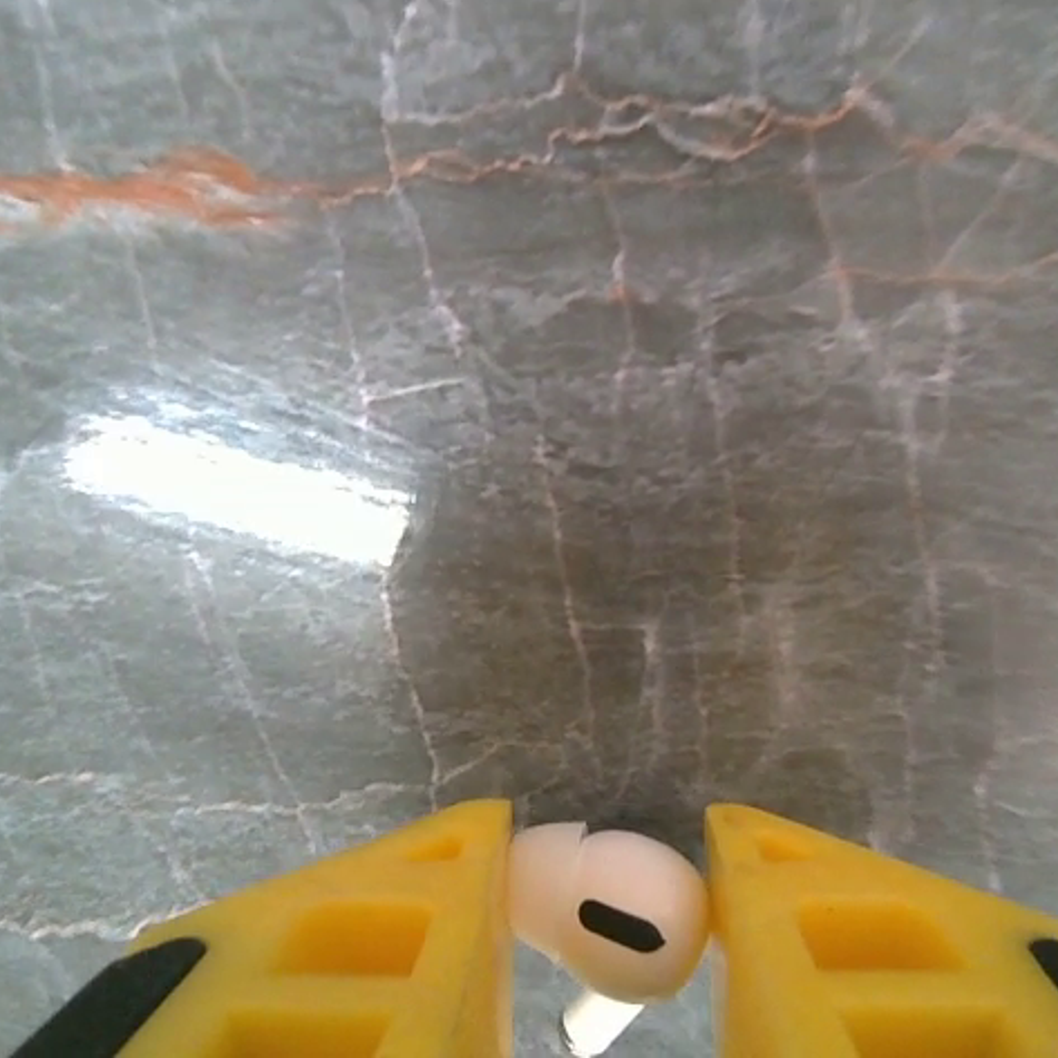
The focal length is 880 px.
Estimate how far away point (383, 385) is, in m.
0.079
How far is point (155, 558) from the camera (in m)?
0.088
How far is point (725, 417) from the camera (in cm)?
7.9
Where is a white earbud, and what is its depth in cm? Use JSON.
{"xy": [607, 902], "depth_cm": 8.2}
